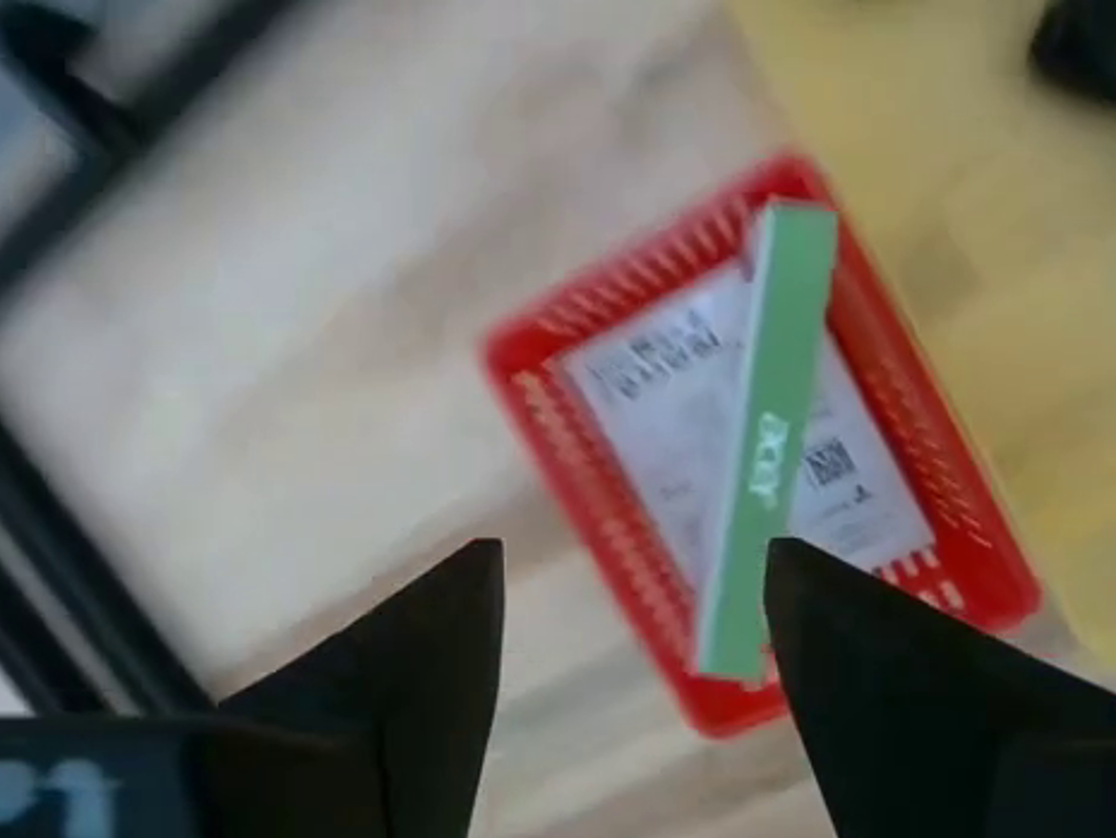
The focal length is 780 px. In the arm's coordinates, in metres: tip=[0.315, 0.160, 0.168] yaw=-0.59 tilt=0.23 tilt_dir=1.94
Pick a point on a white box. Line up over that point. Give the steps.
White box: pixel (673, 409)
Going straight down, the gripper lands at: (694, 389)
Error right in the image ~ -0.007 m
Error up in the image ~ -0.007 m
Image right, in the arm's axes = (cos(yaw), sin(yaw)) = (cos(-0.59), sin(-0.59)) = (0.831, -0.556)
Image up, in the arm's axes = (-sin(yaw), cos(yaw)) = (0.556, 0.831)
Move = error right * image right + error up * image up = -0.007 * (0.831, -0.556) + (-0.007) * (0.556, 0.831) = (-0.010, -0.002) m
Target = tip + move = (0.315, 0.160) + (-0.010, -0.002) = (0.305, 0.158) m
Distance to move = sqrt((-0.010)**2 + (-0.002)**2) = 0.010 m
Lined up before moving (within 0.02 m)? 0.010 < 0.02, so yes
